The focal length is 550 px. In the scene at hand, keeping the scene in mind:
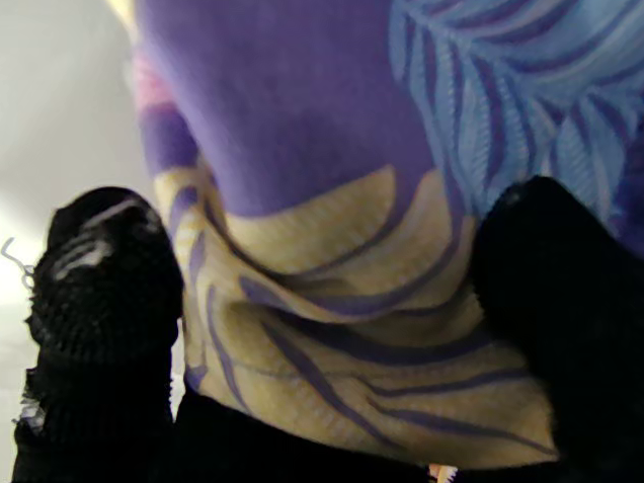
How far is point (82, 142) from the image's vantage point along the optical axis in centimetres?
63.7

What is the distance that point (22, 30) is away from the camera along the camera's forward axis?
21.23 inches

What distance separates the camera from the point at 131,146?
698 mm

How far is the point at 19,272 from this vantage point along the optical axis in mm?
630

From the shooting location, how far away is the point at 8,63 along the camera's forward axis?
0.536 meters

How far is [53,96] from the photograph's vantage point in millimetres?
587

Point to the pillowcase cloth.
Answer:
(342,300)

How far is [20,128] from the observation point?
0.563m

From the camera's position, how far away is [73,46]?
59.2 cm
